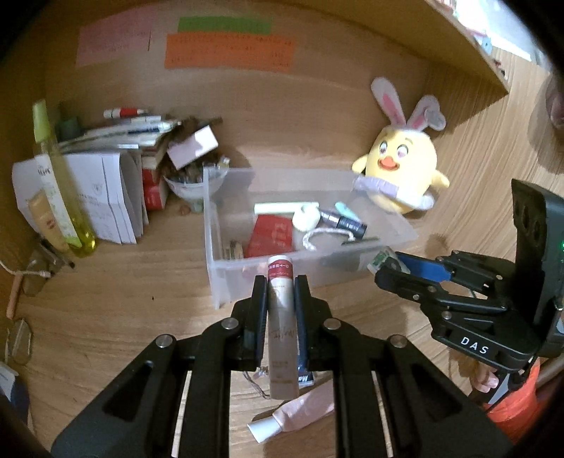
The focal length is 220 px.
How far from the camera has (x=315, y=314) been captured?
87 mm

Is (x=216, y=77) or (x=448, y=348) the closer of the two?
(x=448, y=348)

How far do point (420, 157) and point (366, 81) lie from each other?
18.1cm

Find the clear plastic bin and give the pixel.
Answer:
(226, 271)

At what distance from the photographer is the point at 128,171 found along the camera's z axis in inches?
7.88

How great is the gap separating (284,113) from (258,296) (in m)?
0.344

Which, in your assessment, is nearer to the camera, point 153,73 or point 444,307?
point 444,307

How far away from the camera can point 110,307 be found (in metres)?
0.176

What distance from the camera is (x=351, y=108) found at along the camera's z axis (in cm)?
36.8

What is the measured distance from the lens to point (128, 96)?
238 millimetres

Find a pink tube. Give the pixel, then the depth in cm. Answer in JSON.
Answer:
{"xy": [300, 412], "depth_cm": 13.4}

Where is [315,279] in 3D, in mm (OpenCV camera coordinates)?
(38, 59, 238)

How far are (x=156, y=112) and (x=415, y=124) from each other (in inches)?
18.81

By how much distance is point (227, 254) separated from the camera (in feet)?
0.822

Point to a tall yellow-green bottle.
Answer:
[58,180]

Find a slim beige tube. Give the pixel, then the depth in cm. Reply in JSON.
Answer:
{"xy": [281, 328], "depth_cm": 10.5}

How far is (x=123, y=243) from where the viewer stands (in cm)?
24.4

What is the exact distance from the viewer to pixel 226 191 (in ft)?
0.986

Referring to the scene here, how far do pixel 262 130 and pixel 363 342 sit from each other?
37.1 centimetres

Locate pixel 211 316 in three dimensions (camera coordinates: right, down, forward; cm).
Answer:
(-7.4, 9.2, 20.5)

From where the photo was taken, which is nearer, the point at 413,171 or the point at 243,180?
the point at 243,180
